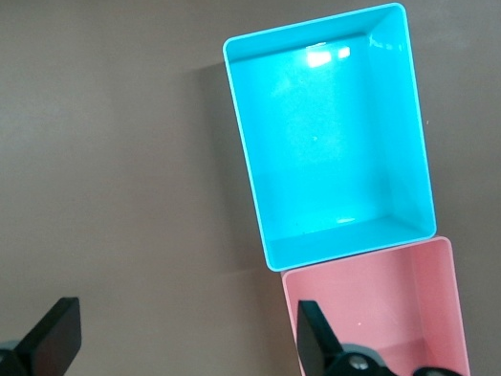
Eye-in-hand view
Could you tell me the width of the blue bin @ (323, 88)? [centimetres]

25.1 centimetres.

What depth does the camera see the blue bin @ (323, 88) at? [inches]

23.0 inches.

